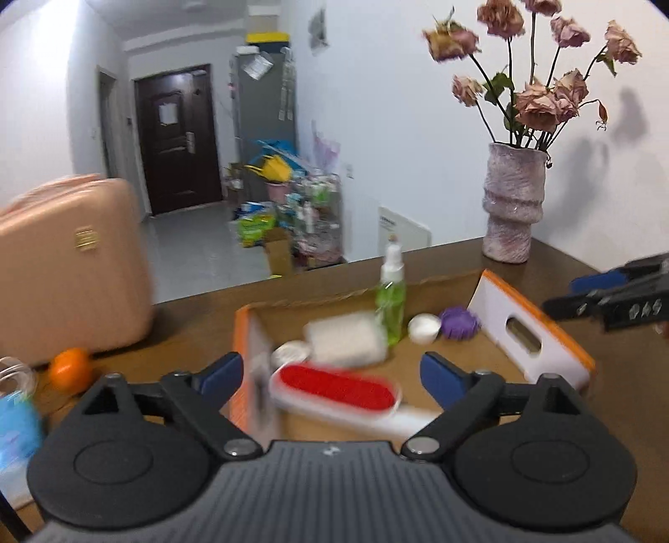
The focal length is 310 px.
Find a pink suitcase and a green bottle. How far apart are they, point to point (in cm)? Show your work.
Pink suitcase: at (75, 280), depth ≈ 30.0 cm
Green bottle: at (391, 291), depth ≈ 34.9 cm
Gap across the image ≈ 39.7 cm
Depth gap = 34.9 - 30.0 = 4.9 cm
Distance = sqrt(gap across the image^2 + depth gap^2) = sqrt(39.7^2 + 4.9^2) = 40.0 cm
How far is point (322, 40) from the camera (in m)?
1.65
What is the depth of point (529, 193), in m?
0.49
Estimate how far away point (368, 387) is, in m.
0.29
